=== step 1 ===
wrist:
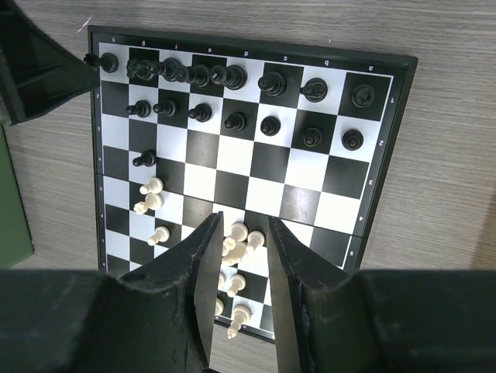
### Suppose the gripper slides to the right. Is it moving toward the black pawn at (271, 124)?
Yep

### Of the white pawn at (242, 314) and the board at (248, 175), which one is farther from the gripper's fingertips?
The white pawn

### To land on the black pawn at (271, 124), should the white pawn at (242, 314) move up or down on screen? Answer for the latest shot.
Up

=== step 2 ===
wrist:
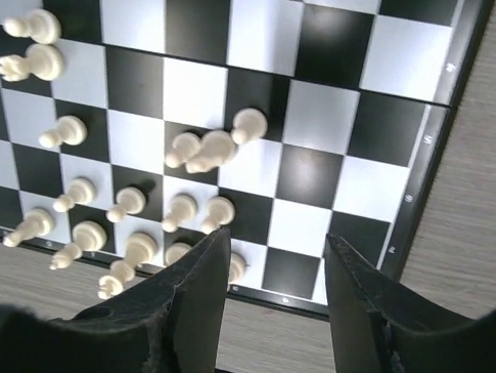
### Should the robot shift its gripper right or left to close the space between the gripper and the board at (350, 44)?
Right

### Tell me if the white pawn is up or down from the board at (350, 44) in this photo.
Down

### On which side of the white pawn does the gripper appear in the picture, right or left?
Right

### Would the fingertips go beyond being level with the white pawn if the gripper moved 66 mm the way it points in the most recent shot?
Yep

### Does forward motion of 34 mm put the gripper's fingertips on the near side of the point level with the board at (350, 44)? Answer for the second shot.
Yep

